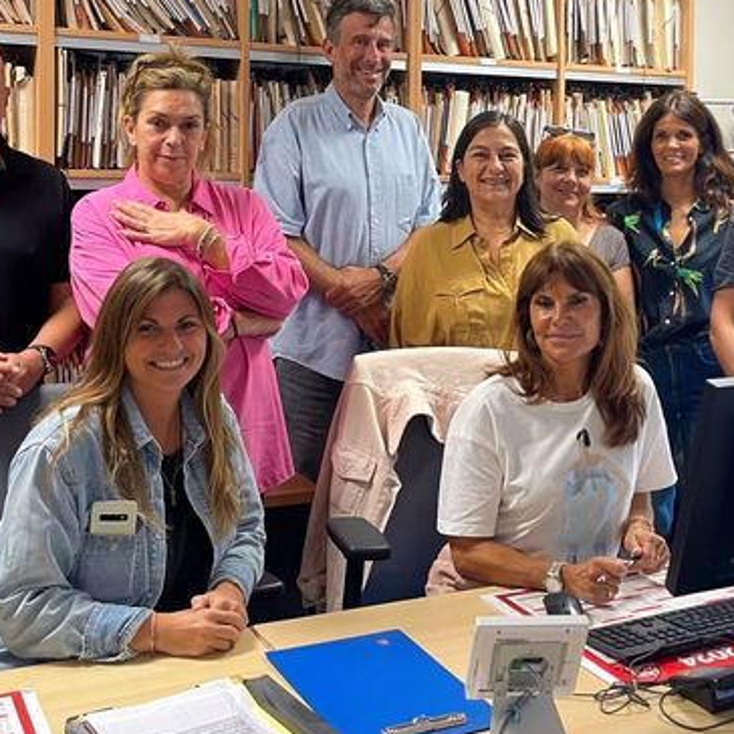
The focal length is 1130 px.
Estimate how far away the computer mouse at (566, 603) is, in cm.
175.5
